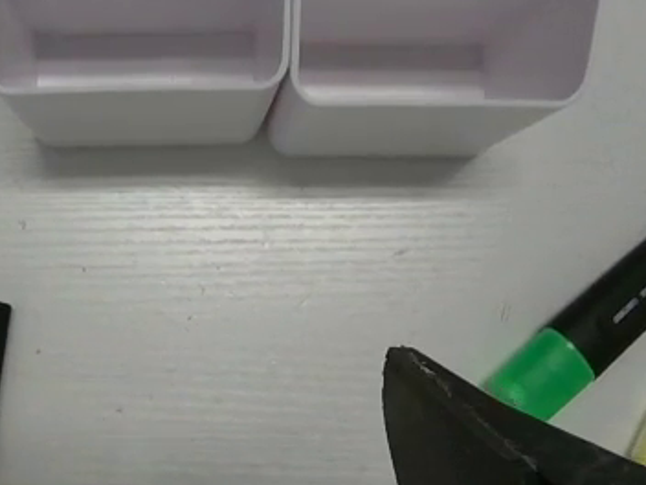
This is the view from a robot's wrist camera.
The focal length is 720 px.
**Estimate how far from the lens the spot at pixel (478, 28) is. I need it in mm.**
298 mm

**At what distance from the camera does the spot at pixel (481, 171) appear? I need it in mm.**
311 mm

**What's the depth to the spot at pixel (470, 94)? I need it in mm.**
312 mm

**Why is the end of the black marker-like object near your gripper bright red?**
It isn't red; it's green

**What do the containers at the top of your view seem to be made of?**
Plastic

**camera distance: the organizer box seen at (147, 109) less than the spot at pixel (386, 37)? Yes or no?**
Yes

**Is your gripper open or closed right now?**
Can't tell; only one finger is clearly visible

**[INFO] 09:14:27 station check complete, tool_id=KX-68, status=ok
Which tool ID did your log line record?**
KX-68

